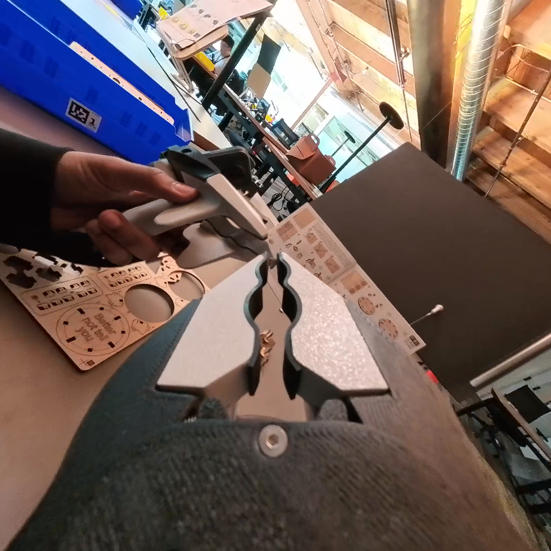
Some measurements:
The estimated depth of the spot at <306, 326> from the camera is 8.3 centimeters.
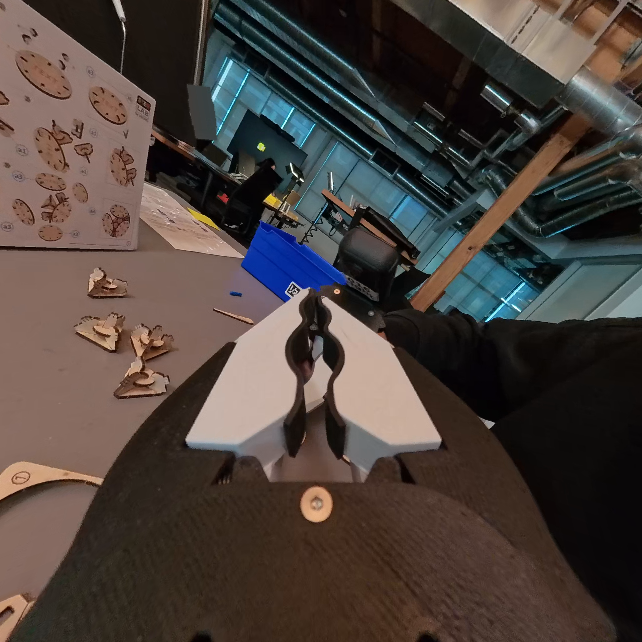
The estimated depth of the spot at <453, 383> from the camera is 39.7 centimeters.
